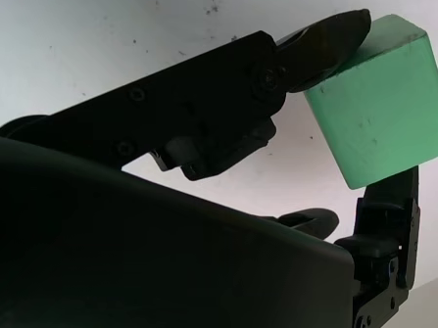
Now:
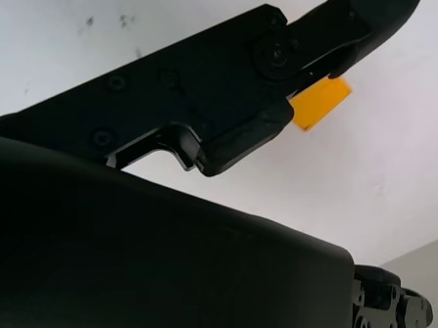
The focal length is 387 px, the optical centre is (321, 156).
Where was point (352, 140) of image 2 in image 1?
out of view
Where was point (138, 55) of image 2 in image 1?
hidden
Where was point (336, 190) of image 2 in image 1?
[433, 201]
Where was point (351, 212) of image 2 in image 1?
out of view
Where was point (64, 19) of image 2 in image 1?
hidden
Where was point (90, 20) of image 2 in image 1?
hidden
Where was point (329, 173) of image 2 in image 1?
[428, 187]
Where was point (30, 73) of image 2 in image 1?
hidden
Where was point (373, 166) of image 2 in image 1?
out of view
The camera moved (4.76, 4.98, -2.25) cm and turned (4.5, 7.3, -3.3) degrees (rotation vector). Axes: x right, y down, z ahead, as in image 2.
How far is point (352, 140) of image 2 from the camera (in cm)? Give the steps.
Same point in image 1: out of view, so can't triangulate
Depth by eye ≈ 40.9 cm
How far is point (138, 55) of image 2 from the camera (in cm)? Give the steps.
Same point in image 1: hidden, so can't triangulate
Depth by eye ≈ 26.0 cm
